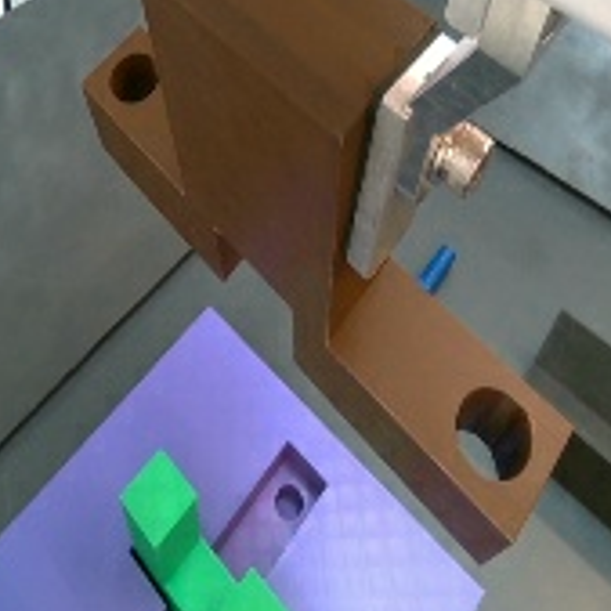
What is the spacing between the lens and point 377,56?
12.4 centimetres

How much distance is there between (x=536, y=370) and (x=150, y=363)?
0.318m

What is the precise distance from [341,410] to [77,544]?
8.51 inches

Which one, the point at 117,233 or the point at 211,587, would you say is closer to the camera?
the point at 211,587

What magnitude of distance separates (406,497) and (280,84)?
13.90 inches

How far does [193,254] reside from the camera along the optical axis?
52.2 cm

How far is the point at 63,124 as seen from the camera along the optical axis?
43.3cm

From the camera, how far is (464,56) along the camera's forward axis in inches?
4.08

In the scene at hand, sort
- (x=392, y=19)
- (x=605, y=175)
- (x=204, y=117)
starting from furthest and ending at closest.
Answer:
(x=605, y=175) > (x=204, y=117) > (x=392, y=19)

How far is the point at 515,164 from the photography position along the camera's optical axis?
616 millimetres

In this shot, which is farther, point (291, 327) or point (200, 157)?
point (291, 327)

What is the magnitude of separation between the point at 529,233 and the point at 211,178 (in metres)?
0.466

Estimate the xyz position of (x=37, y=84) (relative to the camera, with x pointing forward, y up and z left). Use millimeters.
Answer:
(418, 131, 211)

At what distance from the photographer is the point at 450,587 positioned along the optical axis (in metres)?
0.352

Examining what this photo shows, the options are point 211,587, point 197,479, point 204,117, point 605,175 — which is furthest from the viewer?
point 605,175

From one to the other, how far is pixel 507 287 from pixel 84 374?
0.376 meters

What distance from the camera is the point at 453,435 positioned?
6.93 inches

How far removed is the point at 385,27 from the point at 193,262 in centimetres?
40.9

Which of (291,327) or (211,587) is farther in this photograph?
(291,327)

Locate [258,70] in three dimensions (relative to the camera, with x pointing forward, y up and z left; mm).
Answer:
(123, 39, 10)

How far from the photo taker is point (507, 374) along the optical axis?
183mm

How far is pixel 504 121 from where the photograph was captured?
62.0 cm

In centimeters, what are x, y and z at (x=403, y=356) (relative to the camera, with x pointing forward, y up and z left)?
(18.4, -1.2, -3.0)
